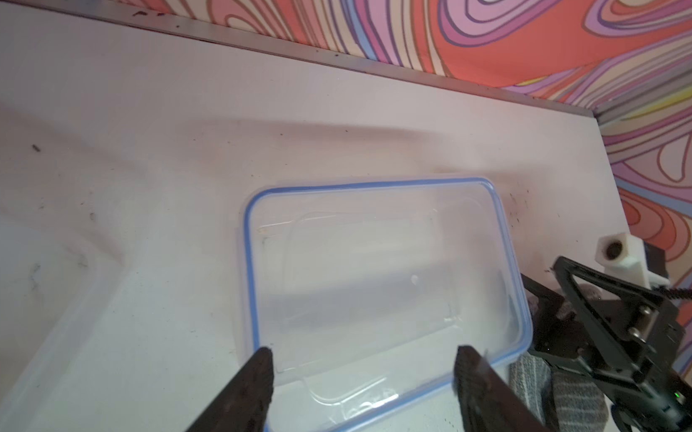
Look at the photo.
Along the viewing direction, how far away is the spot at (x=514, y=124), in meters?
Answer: About 0.436 meters.
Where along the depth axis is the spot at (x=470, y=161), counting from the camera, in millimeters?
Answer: Its depth is about 382 millimeters.
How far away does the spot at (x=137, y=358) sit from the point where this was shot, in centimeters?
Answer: 21.9 centimeters from the camera.
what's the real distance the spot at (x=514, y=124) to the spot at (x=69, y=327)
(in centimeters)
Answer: Around 56.0 centimeters, point to point.
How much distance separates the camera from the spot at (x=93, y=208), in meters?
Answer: It's about 0.228 meters away.
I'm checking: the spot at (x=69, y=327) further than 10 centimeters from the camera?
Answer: Yep.
